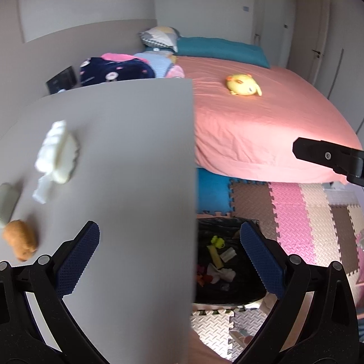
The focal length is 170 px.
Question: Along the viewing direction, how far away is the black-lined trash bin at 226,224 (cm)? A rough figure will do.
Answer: From the viewpoint of this photo, the black-lined trash bin at 226,224 is 72 centimetres away.

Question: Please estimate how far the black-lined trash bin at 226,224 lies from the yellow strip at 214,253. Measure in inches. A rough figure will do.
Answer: The black-lined trash bin at 226,224 and the yellow strip at 214,253 are 8 inches apart.

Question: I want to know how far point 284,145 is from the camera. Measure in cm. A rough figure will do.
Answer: From the viewpoint of this photo, point 284,145 is 82 centimetres away.

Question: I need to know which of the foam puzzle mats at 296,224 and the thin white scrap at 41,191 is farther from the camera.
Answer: Between the thin white scrap at 41,191 and the foam puzzle mats at 296,224, the one that lies farther from the camera is the foam puzzle mats.

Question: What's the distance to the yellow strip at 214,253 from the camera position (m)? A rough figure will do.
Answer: The z-distance from the camera to the yellow strip at 214,253 is 0.80 metres.

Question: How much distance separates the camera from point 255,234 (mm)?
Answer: Seen from the camera, point 255,234 lies at a depth of 89 millimetres.

